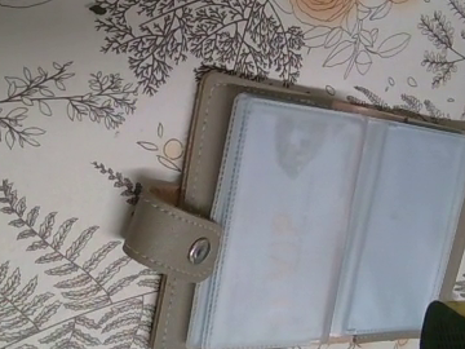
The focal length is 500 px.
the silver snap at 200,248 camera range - 17.2 centimeters.
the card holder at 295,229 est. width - 10.0 centimeters.
